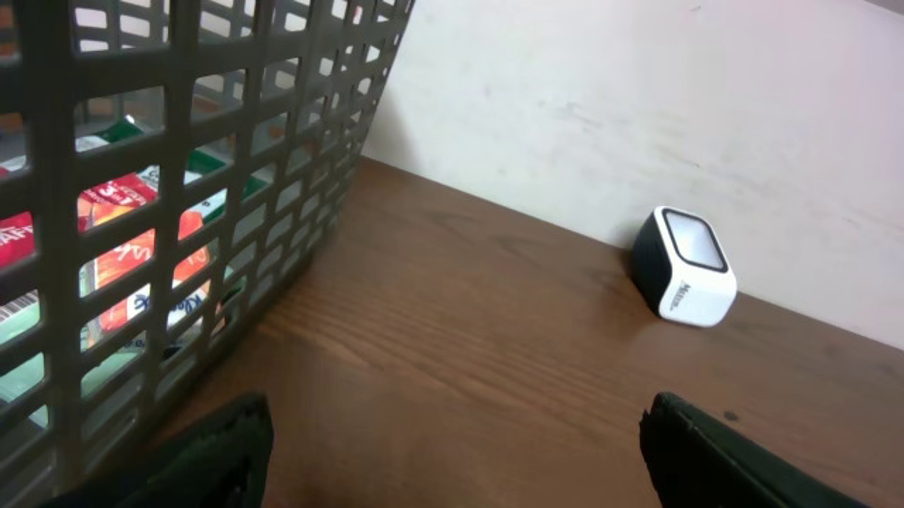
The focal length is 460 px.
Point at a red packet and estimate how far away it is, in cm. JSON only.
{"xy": [132, 189], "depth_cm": 29.4}
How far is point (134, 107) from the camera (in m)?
0.409
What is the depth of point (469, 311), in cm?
41.0
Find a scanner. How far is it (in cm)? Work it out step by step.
Position in the image: (684, 268)
Edges: (631, 248), (736, 290)
Size in pixels = √((736 - 631)² + (290 - 248)²) = 113 px
True size ≈ 12.4 cm
Distance from the camera = focal length · true size / size in pixels = 460 · 12.4 / 113 = 50.5 cm
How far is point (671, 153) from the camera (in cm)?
56.9
